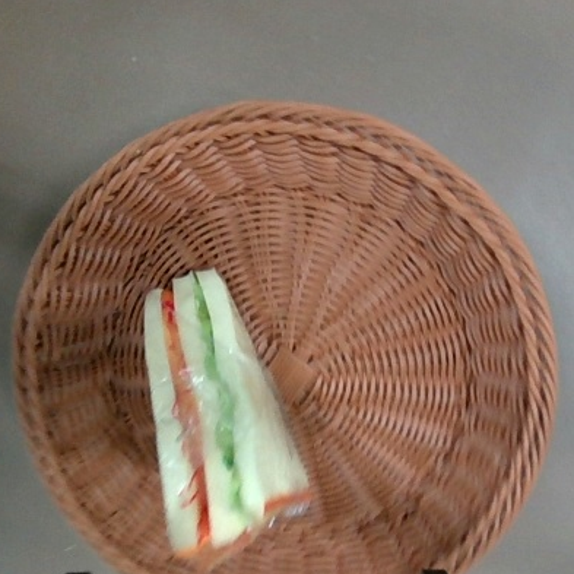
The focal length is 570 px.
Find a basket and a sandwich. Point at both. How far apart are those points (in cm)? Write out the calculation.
Basket: pixel (449, 289), depth ≈ 33.2 cm
Sandwich: pixel (219, 414), depth ≈ 26.9 cm
Offset across the image ≈ 13.8 cm
Depth offset = 33.2 − 26.9 = 6.3 cm
Straight-line distance = √(offset across the image² + depth offset²) = √(13.8² + 6.3²) = 15.2 cm
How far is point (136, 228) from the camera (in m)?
0.317
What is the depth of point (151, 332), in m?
0.299
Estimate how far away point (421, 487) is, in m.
0.354
